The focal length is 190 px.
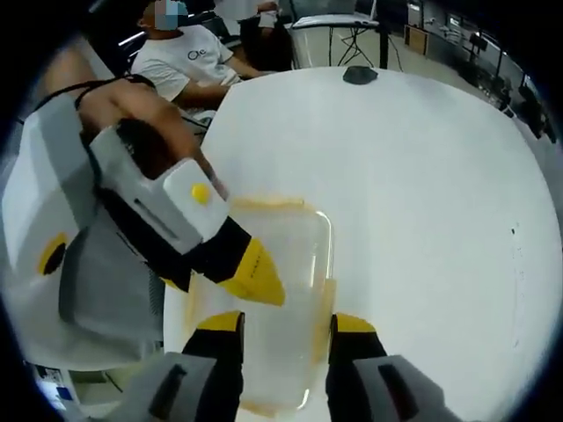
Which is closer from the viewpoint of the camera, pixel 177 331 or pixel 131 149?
pixel 131 149

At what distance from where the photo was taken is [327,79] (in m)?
0.332

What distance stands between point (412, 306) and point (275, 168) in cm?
25.0

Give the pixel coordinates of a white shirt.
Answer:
(189, 53)

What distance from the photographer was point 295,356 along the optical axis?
163mm

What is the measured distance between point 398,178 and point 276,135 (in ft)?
0.653

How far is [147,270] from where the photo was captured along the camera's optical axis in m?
0.239

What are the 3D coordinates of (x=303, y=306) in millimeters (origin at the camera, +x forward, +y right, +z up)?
(182, 23, -87)

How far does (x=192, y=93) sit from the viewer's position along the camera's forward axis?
20.50 inches

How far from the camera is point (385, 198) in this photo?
20.3cm

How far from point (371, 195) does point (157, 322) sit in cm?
35.8

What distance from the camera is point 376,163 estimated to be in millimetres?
224

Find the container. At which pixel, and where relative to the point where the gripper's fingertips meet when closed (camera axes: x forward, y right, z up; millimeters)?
(280,347), offset (42, -13, -79)

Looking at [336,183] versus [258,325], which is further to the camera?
[336,183]

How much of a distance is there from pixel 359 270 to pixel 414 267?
6.9cm

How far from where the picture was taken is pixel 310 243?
20.6 centimetres

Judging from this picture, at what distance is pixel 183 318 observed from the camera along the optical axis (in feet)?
0.670

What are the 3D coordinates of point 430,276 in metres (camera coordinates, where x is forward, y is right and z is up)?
(0.157, 0.171, -0.060)

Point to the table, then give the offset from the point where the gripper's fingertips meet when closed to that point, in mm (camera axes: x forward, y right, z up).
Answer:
(422, 176), offset (73, 187, 124)
